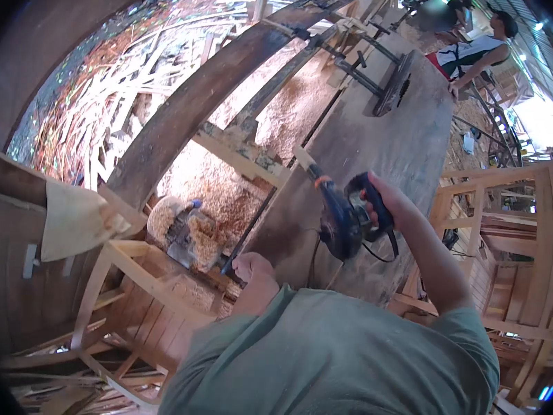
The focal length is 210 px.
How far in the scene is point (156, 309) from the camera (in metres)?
1.01

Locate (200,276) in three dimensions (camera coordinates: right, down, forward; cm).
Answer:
(-47.4, 42.7, 121.0)

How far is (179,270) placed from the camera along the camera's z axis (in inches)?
43.09

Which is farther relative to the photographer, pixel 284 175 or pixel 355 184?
pixel 284 175

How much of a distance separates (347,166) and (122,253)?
925 millimetres

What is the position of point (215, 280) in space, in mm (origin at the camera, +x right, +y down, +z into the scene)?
(-358, 420, 1153)

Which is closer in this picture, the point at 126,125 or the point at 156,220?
the point at 156,220

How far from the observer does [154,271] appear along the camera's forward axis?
1.04 meters

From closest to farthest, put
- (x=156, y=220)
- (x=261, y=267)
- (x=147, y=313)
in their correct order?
(x=261, y=267) → (x=156, y=220) → (x=147, y=313)

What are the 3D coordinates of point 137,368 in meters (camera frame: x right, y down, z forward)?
(-0.774, 0.884, 0.720)

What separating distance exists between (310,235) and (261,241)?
0.15m

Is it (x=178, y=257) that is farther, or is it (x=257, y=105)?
(x=178, y=257)

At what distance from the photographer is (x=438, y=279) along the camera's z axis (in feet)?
0.96

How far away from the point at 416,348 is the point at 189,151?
55.18 inches

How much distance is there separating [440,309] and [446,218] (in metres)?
1.45

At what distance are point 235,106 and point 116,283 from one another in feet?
4.56

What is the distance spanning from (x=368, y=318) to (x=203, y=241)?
76.0 centimetres

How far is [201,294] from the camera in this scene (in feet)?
3.47

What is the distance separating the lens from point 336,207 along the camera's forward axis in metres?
0.45

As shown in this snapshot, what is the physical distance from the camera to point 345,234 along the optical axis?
0.44m

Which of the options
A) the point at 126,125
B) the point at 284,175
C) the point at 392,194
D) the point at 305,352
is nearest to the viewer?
the point at 305,352

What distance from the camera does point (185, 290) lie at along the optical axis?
1073mm

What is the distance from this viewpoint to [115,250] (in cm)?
67.3
